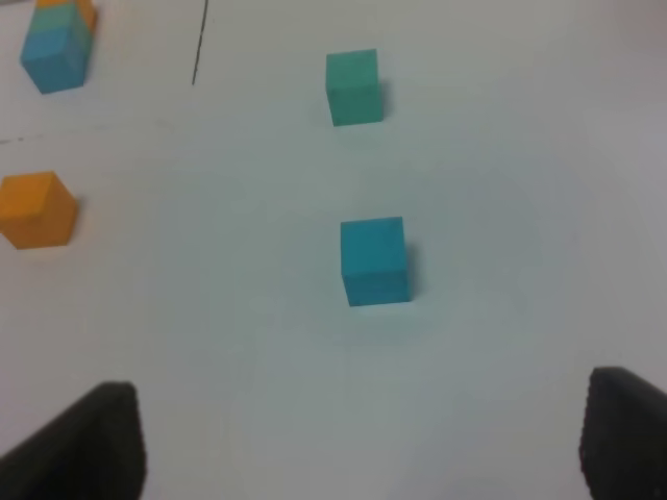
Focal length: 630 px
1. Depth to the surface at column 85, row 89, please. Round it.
It's 58 cm away.
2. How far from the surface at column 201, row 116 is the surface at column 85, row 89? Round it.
Just about 13 cm.
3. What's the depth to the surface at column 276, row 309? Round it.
That's 41 cm.
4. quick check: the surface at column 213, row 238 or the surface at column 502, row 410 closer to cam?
I'd say the surface at column 502, row 410.
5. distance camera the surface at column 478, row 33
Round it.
Approximately 56 cm.
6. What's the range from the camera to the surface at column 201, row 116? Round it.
Approximately 54 cm.
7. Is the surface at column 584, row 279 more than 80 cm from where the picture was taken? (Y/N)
N
